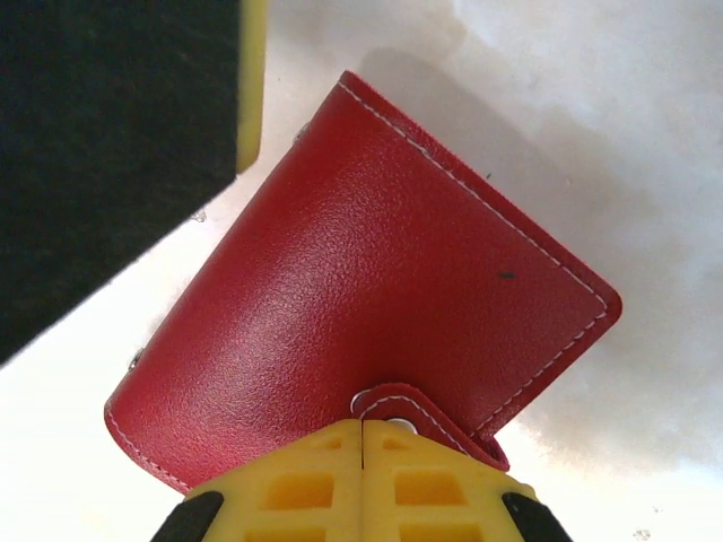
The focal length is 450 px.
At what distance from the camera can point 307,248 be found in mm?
92

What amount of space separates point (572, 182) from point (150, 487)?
5.85 inches

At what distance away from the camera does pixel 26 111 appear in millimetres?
29

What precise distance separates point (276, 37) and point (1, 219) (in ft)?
0.28

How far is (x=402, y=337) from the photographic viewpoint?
0.09 metres

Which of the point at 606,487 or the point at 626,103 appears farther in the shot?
the point at 606,487

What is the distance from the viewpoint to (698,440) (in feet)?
0.35

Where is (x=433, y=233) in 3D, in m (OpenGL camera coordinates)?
(0.014, 0.008, -0.088)

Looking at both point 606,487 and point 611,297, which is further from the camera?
point 606,487

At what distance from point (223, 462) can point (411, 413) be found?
0.164 ft

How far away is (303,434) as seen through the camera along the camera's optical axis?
101 mm

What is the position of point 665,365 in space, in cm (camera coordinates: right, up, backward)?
(7.3, -2.1, -10.5)

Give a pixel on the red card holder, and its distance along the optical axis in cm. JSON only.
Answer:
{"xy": [373, 260], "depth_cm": 9.1}

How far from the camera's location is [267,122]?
105 millimetres

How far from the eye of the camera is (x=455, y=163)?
85mm

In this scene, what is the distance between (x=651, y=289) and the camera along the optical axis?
3.98 inches
